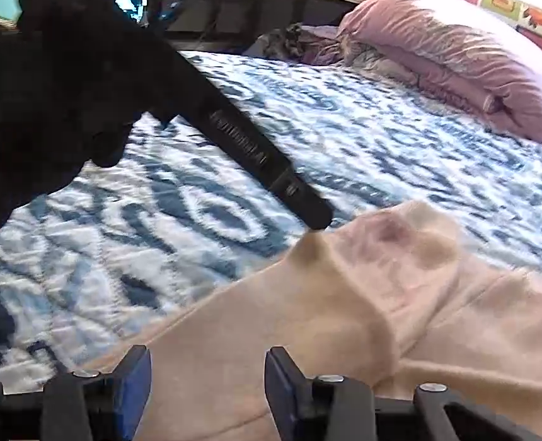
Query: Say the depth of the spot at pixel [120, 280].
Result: That's 29.4 cm.
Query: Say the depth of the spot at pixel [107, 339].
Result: That's 25.1 cm.
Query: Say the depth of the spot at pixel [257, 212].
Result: That's 41.2 cm.
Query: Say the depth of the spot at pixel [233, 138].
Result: That's 17.8 cm.
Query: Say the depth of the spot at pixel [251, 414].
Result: That's 20.8 cm.
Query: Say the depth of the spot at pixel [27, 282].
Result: That's 26.9 cm.
